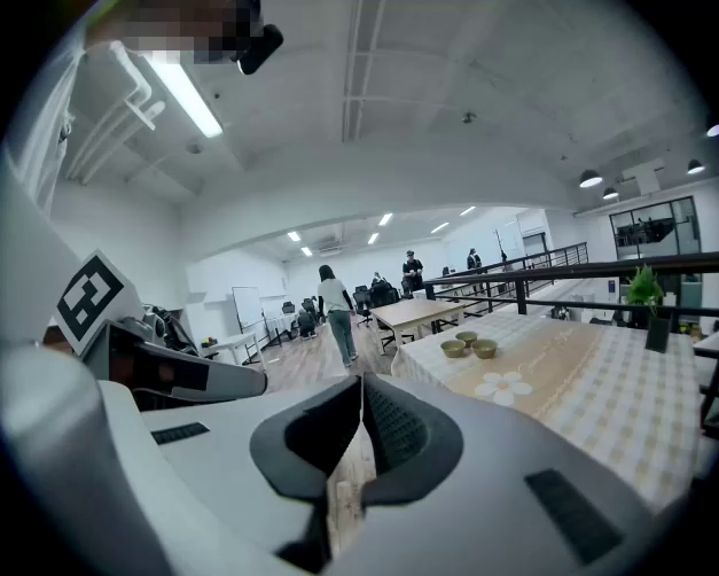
[request] Please compare the spot at pixel (306, 292) and the spot at pixel (448, 278) and say which is nearer to the camera.
[reply] spot at pixel (448, 278)
[request] Report the depth value at the spot at pixel (290, 259). Report lengths in m. Digits only.
[reply] 5.46
[request] What's the camera's distance to the spot at pixel (328, 350) (m)? Digits only.
[reply] 3.38
